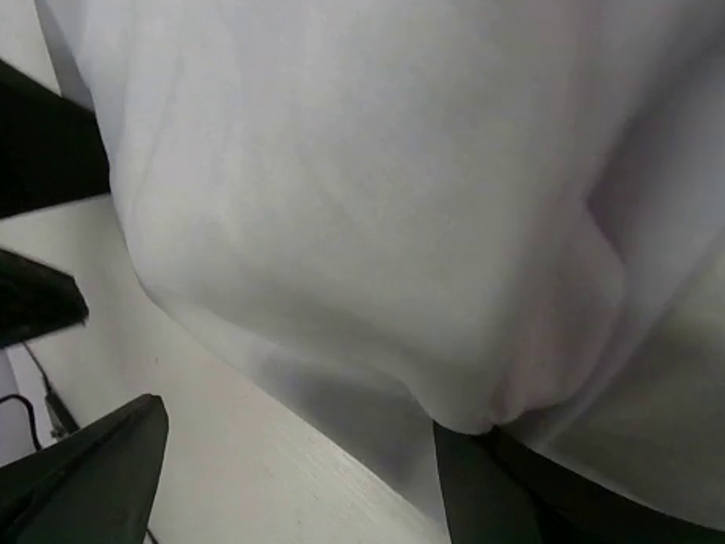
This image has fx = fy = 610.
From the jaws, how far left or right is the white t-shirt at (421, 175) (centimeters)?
Right by 2.1 centimetres.
